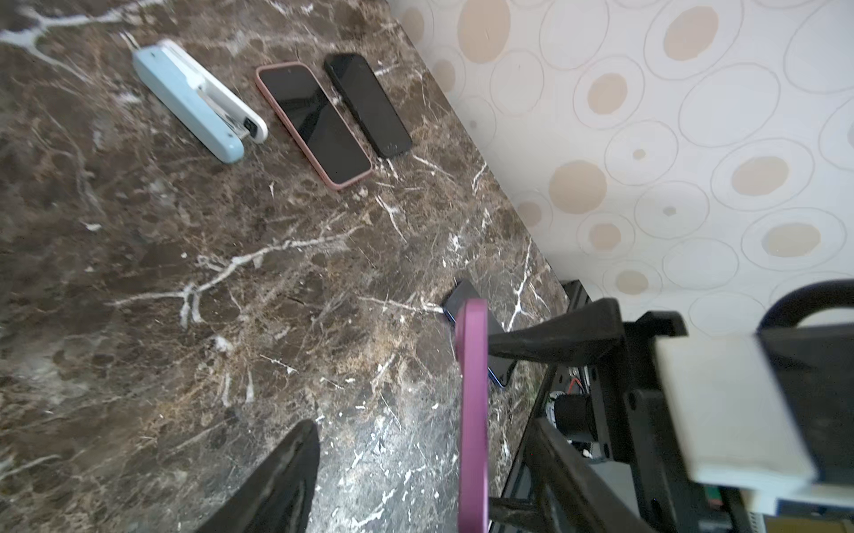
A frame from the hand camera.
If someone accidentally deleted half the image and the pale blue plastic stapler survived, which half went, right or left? Right
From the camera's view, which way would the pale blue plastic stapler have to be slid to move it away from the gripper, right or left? Left
